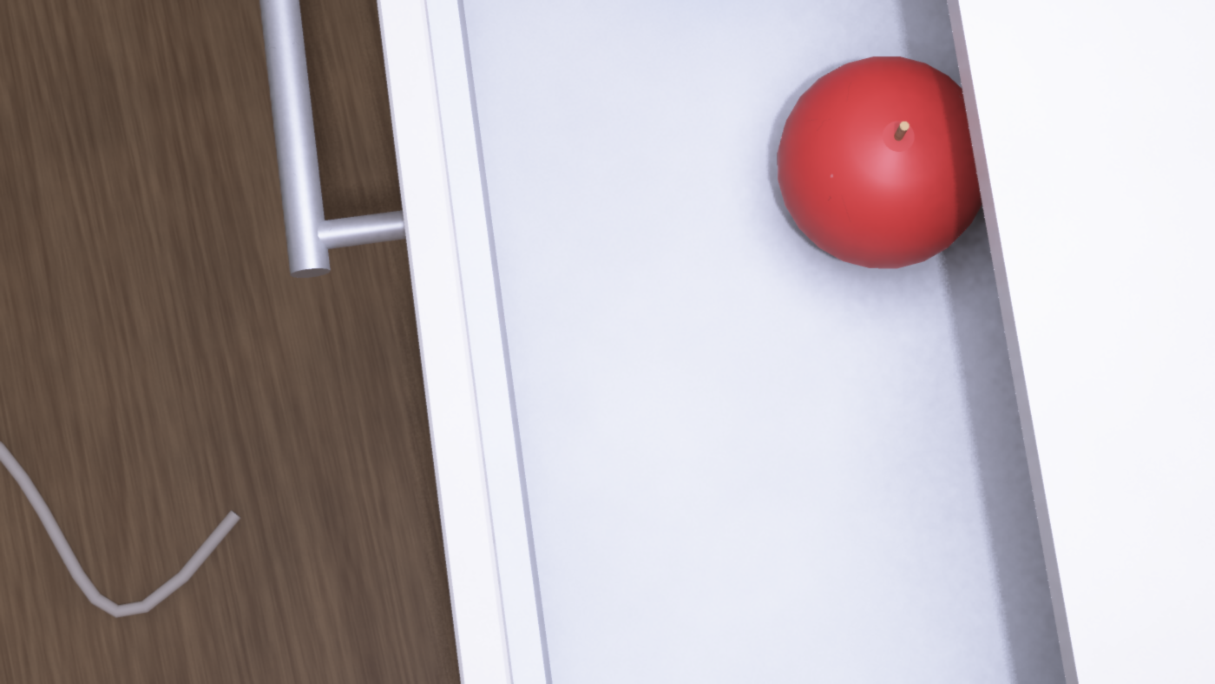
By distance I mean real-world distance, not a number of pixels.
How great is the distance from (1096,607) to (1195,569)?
0.03m

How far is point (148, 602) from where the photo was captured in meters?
0.86

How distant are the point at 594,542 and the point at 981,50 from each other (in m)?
0.18

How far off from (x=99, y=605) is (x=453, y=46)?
446 millimetres

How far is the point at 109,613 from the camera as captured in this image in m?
0.86

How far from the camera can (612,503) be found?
554mm

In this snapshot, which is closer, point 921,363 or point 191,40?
point 921,363

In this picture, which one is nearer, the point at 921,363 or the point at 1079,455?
the point at 1079,455

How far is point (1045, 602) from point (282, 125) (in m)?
0.26

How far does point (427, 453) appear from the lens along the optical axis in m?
0.88

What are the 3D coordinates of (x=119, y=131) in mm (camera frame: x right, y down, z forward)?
(-230, -99, 902)

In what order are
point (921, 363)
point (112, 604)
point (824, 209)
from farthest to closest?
point (112, 604) > point (921, 363) > point (824, 209)

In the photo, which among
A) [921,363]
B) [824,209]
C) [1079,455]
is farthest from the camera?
[921,363]

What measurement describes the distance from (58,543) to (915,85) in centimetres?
50.3

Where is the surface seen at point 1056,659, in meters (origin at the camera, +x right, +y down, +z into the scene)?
(0.128, 0.091, 0.548)

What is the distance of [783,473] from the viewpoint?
0.56 meters

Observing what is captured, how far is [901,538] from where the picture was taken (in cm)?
55.3

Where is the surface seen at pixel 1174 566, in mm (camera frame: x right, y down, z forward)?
(134, 53, 454)

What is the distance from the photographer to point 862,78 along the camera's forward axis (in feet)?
1.72

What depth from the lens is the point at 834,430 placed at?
0.56m

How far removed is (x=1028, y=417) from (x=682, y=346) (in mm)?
128

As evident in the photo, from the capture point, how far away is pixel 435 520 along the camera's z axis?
87.2cm

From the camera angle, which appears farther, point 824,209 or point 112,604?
point 112,604
